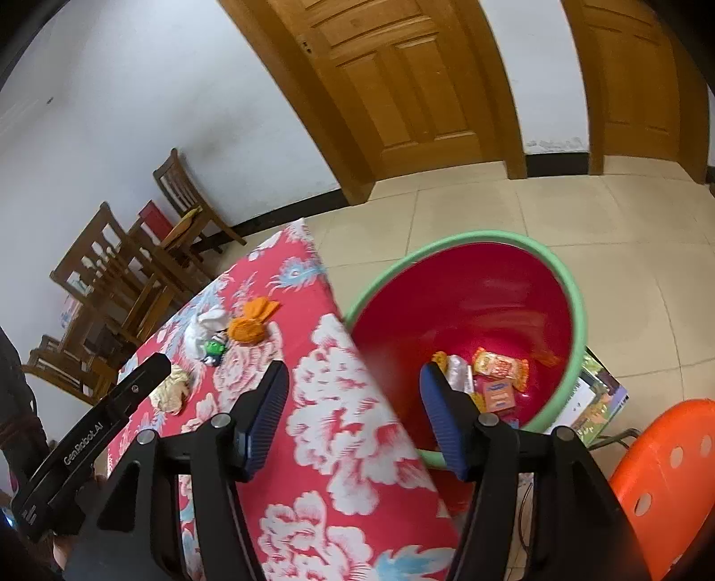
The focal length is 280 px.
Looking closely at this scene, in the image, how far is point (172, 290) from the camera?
1.137 m

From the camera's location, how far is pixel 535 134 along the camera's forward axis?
85.7 cm

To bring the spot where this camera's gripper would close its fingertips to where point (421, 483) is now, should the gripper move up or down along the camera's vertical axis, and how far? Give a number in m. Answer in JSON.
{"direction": "down", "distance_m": 0.086}

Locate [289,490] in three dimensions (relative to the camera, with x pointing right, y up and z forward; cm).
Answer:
(-5.2, -15.6, 17.5)

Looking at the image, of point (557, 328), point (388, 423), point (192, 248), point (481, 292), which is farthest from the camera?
point (192, 248)

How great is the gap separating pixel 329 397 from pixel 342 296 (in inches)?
35.78

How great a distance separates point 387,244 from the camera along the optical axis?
1194mm

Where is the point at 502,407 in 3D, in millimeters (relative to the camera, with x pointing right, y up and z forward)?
(211, -160, 332)

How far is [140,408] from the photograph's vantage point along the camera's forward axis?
342 mm

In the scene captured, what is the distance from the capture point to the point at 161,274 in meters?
1.091

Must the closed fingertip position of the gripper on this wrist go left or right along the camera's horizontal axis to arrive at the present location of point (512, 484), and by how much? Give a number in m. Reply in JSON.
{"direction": "right", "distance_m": 0.037}

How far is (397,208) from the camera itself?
132.7cm

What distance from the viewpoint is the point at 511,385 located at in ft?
1.192

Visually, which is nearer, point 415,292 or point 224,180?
point 415,292

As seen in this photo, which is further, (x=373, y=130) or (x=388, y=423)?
(x=373, y=130)

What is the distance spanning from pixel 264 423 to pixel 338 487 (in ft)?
0.412

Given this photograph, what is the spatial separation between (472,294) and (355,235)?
3.472 ft

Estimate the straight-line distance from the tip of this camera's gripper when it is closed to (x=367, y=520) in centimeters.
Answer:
11.6

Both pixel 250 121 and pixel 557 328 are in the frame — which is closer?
pixel 557 328

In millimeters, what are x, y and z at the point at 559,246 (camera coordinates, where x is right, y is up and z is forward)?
(733, 181, 774)

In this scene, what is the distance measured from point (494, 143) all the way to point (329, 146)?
2.829 ft

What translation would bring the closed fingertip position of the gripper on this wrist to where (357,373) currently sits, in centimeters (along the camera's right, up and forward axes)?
(0.1, -2.7, 9.1)

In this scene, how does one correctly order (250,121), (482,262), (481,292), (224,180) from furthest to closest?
(224,180) → (250,121) → (481,292) → (482,262)

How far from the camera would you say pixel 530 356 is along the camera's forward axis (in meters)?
0.365

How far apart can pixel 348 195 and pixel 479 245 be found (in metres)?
1.315

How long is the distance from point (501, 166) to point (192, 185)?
189.7 centimetres

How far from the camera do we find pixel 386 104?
1163 mm
